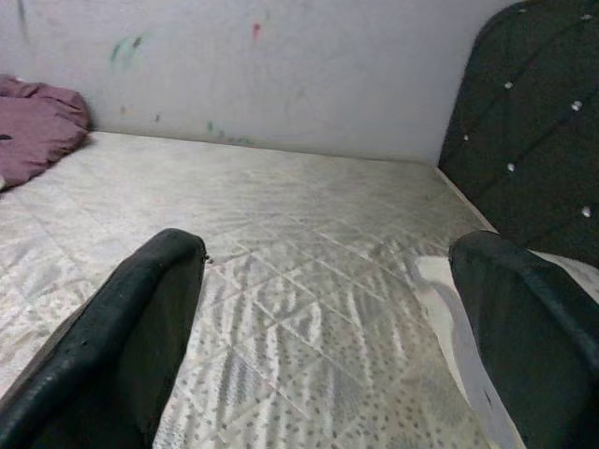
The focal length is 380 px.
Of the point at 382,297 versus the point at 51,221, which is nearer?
the point at 382,297

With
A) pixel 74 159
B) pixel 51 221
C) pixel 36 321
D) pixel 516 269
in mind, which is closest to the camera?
pixel 516 269

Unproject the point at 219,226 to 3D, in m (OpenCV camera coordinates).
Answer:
(-0.184, 0.014, 0.883)

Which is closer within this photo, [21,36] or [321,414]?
[321,414]

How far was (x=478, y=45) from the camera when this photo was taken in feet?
3.856

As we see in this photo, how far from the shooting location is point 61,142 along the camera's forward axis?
1128 millimetres

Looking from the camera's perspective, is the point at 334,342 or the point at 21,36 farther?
the point at 21,36

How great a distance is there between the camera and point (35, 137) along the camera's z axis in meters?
1.114

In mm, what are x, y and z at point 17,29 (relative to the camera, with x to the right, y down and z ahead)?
(-894, -608, 1219)

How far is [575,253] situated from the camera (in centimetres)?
75.8

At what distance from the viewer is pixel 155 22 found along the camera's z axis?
1.212m

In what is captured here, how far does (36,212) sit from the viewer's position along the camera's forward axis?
85.6 centimetres

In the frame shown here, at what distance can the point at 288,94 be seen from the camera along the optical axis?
1.309 m

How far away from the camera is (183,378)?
1.742ft

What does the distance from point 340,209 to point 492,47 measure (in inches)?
25.80

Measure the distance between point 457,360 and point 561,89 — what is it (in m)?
0.654

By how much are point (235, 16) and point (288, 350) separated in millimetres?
1058

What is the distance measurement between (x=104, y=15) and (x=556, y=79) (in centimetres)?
128.1

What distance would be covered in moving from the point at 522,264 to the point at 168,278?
7.3 cm

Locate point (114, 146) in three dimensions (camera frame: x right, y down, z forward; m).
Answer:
(-0.601, -0.243, 1.242)

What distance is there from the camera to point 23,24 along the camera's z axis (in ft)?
3.981

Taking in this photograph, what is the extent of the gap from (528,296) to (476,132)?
3.960 ft

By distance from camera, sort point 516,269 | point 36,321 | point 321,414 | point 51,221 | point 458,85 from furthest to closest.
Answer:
1. point 458,85
2. point 51,221
3. point 36,321
4. point 321,414
5. point 516,269
